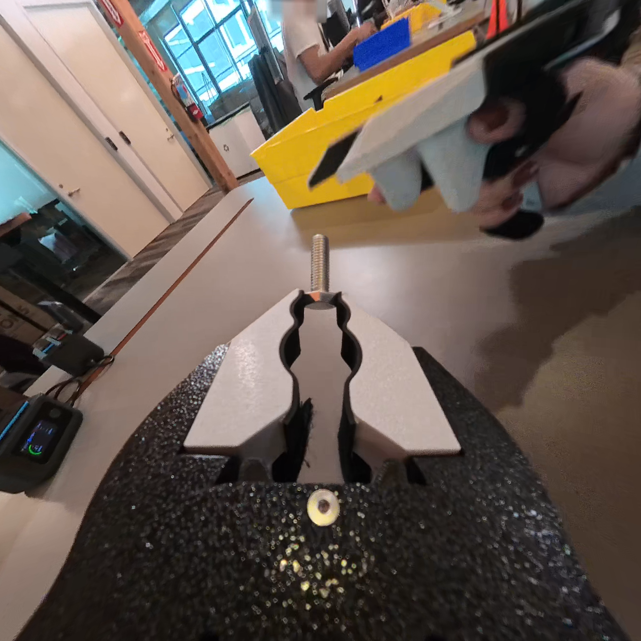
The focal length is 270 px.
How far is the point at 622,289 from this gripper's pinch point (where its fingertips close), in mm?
181

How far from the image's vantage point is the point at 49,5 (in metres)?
3.04

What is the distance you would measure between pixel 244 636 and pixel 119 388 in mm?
362

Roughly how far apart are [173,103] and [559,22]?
3.95m

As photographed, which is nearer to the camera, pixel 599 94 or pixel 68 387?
pixel 599 94

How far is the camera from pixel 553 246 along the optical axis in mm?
203

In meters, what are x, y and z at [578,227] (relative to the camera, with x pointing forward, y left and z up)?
(0.205, -0.197, 0.071)

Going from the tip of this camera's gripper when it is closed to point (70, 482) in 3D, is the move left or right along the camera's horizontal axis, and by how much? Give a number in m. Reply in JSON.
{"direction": "left", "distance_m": 0.226}

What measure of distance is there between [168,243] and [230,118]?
2.01m

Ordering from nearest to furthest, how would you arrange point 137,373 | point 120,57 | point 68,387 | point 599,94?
point 599,94, point 137,373, point 68,387, point 120,57

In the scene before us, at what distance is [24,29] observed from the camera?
9.320ft

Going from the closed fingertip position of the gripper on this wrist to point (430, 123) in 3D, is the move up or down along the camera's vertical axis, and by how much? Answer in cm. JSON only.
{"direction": "up", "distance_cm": 6.4}

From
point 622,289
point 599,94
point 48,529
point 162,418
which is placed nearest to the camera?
point 162,418

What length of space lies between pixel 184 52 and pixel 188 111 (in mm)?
3047

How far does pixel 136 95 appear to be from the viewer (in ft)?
12.67

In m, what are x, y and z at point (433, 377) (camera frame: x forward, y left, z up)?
(0.083, -0.035, -0.018)

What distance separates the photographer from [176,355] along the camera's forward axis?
31.5 cm

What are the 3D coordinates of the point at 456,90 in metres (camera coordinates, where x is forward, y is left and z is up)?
(0.104, -0.053, 0.089)

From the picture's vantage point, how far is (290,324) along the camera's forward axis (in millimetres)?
105

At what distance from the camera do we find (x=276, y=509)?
4.9cm

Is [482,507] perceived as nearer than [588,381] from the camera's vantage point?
Yes

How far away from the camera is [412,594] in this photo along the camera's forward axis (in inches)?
1.58

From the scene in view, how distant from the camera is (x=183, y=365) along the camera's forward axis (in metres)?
0.29

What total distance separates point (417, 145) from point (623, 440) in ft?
0.52

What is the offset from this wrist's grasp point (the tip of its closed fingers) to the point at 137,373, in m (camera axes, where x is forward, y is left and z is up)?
(0.172, 0.221, -0.079)

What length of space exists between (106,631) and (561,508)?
0.15 meters

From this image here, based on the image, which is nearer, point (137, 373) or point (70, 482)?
point (70, 482)
